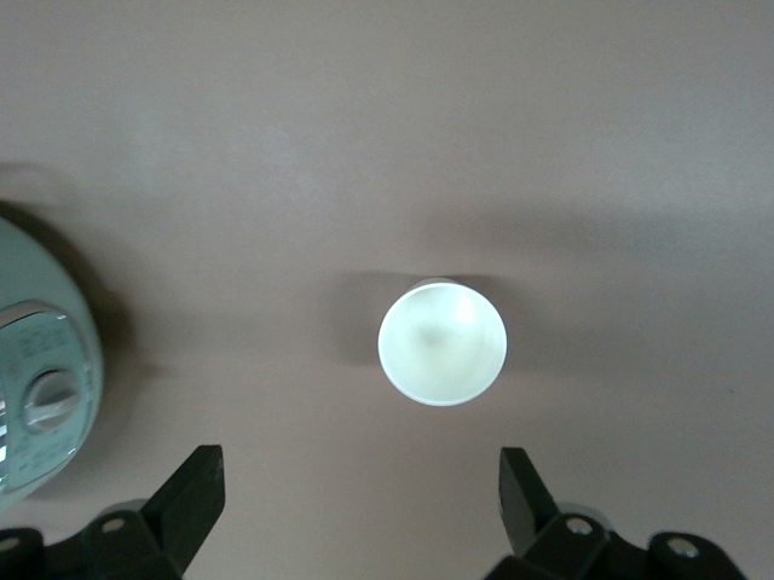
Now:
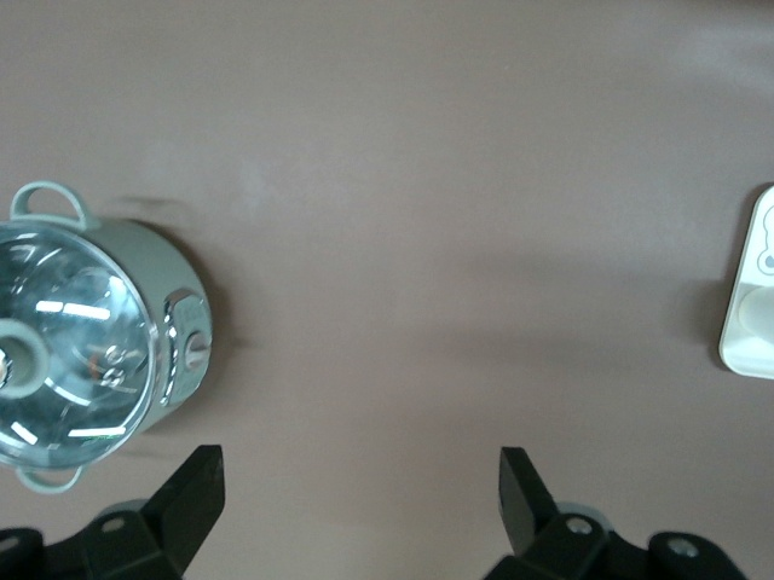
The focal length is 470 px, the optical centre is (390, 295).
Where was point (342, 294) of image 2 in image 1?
[293, 295]
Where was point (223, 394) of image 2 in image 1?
[134, 443]
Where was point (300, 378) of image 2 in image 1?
[241, 419]
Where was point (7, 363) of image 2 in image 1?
out of view
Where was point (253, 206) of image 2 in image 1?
[149, 166]
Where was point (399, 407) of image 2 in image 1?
[386, 456]
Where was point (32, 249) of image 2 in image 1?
out of view
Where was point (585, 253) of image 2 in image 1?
[666, 218]
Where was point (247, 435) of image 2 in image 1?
hidden
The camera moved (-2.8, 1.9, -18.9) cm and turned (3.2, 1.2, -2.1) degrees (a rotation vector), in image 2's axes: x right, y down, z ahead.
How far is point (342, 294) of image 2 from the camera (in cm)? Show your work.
Match in image 1: (293, 295)
Lens distortion: small
With the camera's turn undone = (293, 295) rotated by (-3.2, -1.2, 2.1) degrees = (282, 318)
Parallax in x = 282 − 342 = -60 px
Pixels from centre = 282 − 390 = -108 px
Depth = (focal length × move right − pixels from centre × move ahead) / parallax = (470 × (-2.8) − (-108) × (-18.9)) / (-60) = (-1316 − 2041.2) / (-60) = -3357.2 / (-60) = 56.0 cm
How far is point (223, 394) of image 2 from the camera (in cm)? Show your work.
Match in image 1: (134, 443)
Lens distortion: small
With the camera's turn undone = (134, 443) rotated by (-3.2, -1.2, 2.1) degrees = (110, 464)
Parallax in x = 110 − 223 = -113 px
Pixels from centre = 110 − 390 = -280 px
Depth = (focal length × move right − pixels from centre × move ahead) / parallax = (470 × (-2.8) − (-280) × (-18.9)) / (-113) = (-1316 − 5292) / (-113) = -6608 / (-113) = 58.5 cm
